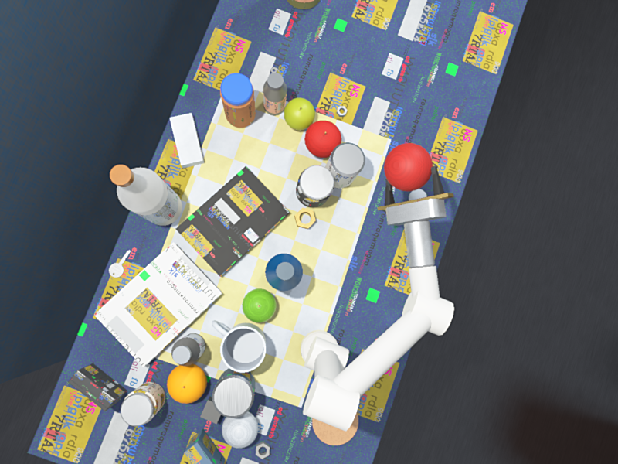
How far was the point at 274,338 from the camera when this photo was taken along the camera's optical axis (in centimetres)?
102.3

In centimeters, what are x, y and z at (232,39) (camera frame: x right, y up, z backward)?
(-16.5, 41.3, -108.3)

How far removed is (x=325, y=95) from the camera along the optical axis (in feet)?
3.563

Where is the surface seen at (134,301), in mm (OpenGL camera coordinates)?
(-337, -135, -980)

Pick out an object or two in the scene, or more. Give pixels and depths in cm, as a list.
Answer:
- book [232,221]: 101.9 cm
- bottle [283,271]: 84.8 cm
- mug [242,346]: 101.2 cm

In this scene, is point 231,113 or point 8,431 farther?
point 8,431

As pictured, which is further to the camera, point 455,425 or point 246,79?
point 455,425

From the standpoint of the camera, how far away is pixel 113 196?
5.141 ft

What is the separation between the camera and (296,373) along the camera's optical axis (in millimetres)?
1019

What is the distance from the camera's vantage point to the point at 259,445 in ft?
3.233

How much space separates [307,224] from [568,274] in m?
1.484

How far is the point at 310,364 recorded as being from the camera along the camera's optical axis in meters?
0.863

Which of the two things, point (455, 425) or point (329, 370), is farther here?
point (455, 425)

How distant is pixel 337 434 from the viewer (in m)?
1.009

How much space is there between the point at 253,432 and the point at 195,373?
155 millimetres

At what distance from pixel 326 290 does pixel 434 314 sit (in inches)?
12.14

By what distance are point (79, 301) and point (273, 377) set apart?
2.958ft

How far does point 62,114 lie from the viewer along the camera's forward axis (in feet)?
3.594
